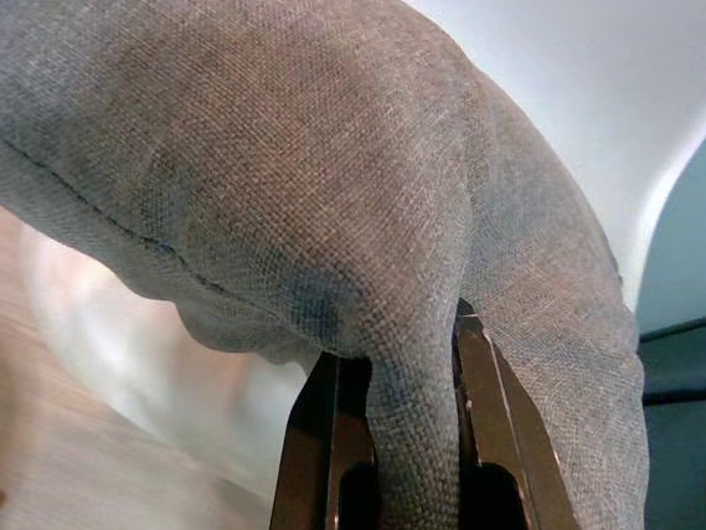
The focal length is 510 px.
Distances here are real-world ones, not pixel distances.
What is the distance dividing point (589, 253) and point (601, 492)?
7.4cm

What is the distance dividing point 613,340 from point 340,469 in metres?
0.100

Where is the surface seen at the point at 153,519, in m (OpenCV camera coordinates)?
(-0.273, 0.348, 0.703)

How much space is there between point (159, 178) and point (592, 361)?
109 millimetres

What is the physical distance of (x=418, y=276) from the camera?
7.0 centimetres

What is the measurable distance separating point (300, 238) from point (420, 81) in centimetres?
4.4

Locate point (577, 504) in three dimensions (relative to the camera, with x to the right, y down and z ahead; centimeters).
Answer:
(4.2, 4.5, 9.4)

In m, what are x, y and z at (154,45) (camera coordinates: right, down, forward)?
(-0.034, -0.038, 0.087)

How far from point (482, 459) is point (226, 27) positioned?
8.0cm

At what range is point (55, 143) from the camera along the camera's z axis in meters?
0.090

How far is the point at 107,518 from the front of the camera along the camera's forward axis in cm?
68.6

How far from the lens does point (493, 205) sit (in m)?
0.129

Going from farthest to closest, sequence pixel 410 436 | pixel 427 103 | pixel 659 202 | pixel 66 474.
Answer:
pixel 66 474 → pixel 659 202 → pixel 427 103 → pixel 410 436

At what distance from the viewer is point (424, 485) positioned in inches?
2.58

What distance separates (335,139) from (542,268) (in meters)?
0.085

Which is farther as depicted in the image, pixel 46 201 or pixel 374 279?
pixel 46 201

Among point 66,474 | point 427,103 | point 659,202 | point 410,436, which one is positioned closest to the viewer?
point 410,436

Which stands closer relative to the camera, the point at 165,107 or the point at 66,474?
the point at 165,107

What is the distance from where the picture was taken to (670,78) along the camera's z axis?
0.412 metres

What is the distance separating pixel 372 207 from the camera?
0.237 feet

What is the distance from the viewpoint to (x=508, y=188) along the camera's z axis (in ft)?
0.444

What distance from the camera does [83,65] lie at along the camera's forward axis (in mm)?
89

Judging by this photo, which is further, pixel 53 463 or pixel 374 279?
pixel 53 463
